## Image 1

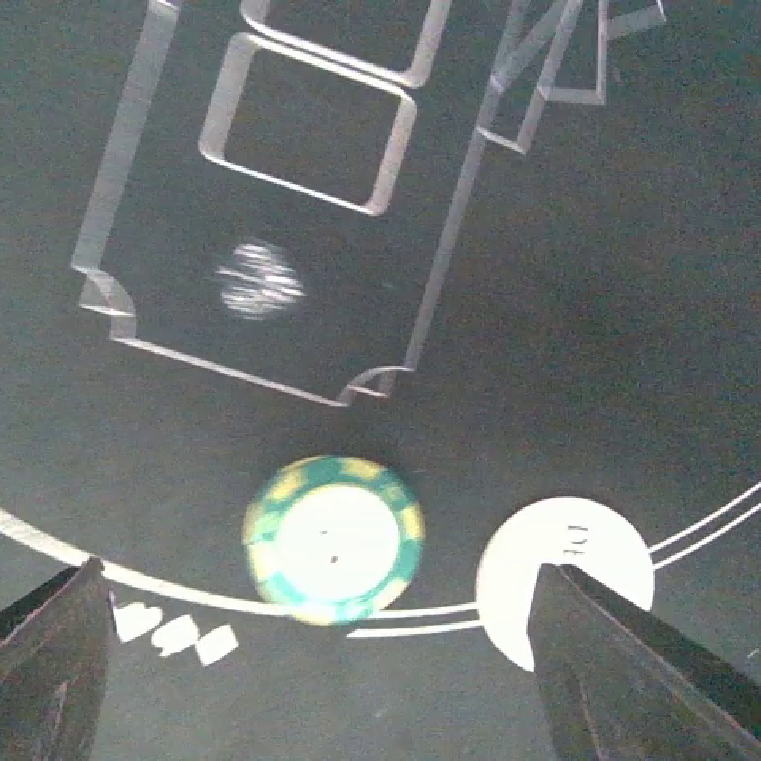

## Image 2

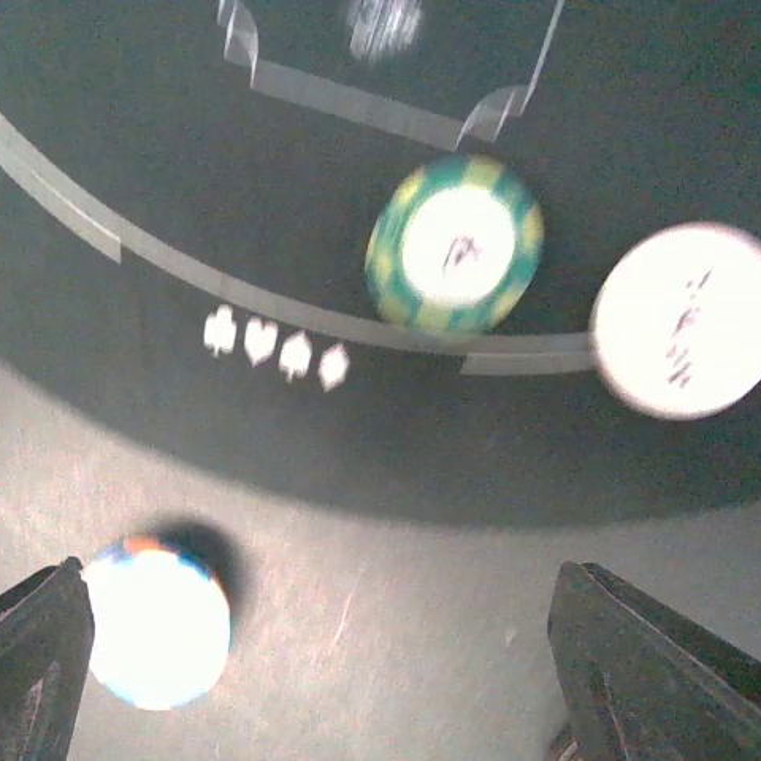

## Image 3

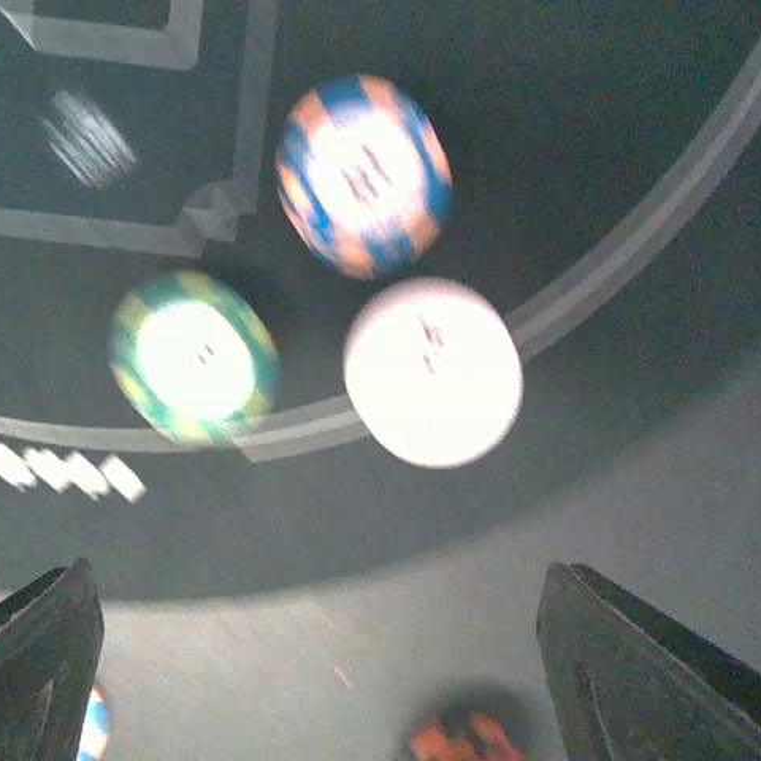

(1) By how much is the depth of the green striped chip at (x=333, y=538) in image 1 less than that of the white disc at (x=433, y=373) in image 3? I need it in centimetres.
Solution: 3 centimetres
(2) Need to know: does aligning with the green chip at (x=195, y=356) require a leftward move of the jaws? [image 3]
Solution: yes
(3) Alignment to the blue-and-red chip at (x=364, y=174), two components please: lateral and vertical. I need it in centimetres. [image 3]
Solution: 1 centimetre to the right / 5 centimetres up
